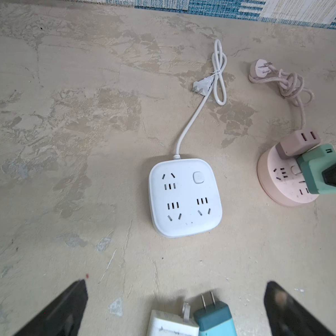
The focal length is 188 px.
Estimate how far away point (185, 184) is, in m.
0.27
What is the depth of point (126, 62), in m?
0.36
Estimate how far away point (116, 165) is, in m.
0.29
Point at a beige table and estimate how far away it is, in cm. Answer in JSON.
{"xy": [34, 146], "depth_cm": 27.5}
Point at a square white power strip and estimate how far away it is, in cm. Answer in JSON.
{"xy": [185, 198], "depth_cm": 25.8}
